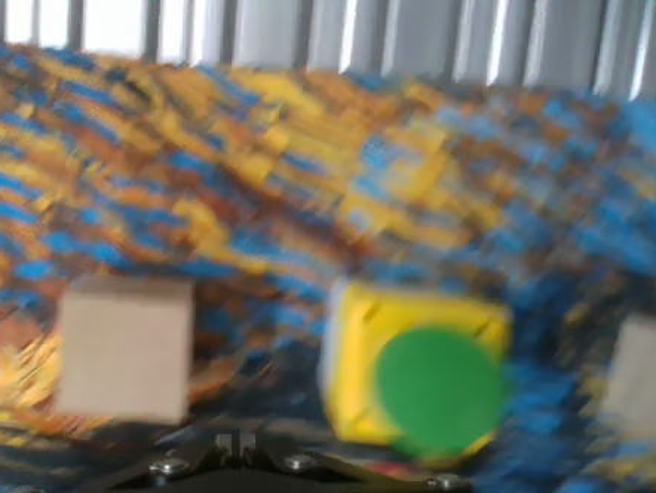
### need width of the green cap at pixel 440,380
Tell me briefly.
The green cap at pixel 440,380 has a width of 2.1 inches.

